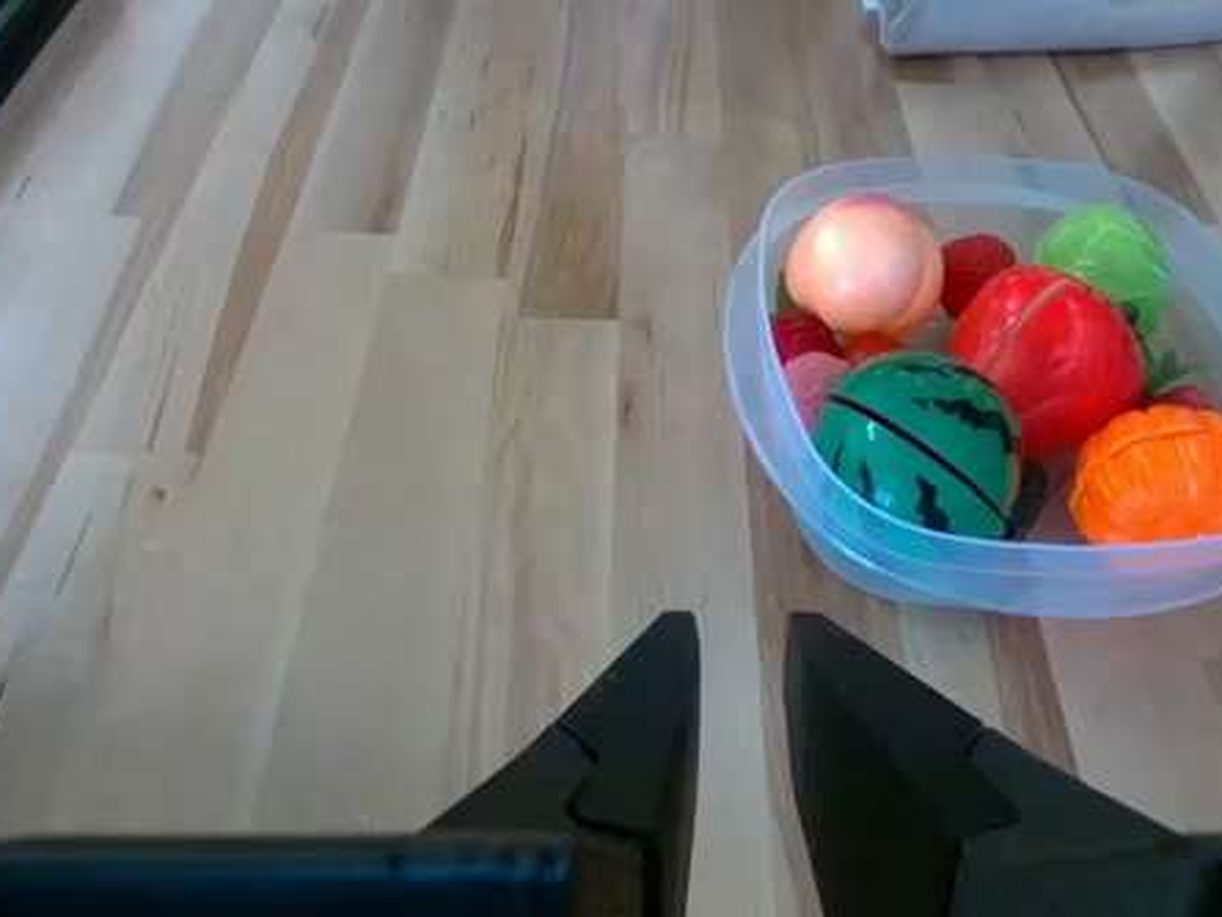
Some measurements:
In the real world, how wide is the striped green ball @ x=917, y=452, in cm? The estimated width of the striped green ball @ x=917, y=452 is 5.7 centimetres.
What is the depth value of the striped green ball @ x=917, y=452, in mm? The striped green ball @ x=917, y=452 appears at a camera distance of 240 millimetres.
